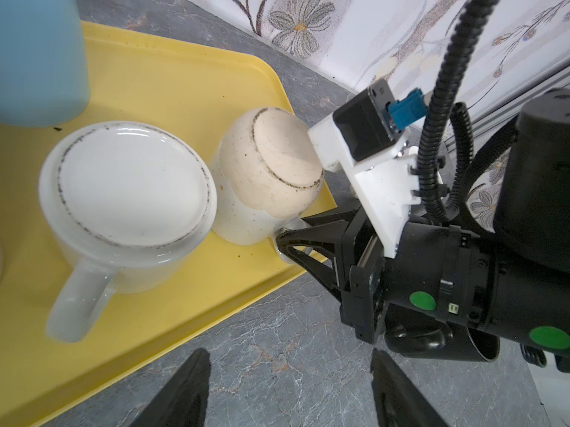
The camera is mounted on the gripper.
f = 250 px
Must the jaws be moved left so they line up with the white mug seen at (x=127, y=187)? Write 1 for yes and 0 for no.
1
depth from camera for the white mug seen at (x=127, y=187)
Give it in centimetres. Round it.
The depth is 13 cm.
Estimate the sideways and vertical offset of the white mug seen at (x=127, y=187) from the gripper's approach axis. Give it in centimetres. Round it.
The in-plane displacement from the gripper axis to the white mug seen at (x=127, y=187) amounts to 8 cm left and 4 cm up.
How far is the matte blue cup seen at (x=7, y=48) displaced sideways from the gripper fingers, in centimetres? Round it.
Around 16 cm left.
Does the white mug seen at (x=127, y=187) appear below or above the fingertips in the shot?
The white mug seen at (x=127, y=187) appears above the fingertips in the shot.
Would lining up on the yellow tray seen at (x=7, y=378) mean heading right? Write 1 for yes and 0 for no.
0
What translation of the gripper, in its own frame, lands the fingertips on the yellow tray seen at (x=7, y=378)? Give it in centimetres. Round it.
The gripper should go 16 cm left, 5 cm down and 3 cm forward.
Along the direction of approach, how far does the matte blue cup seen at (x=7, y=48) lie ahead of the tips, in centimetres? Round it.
Approximately 10 cm.
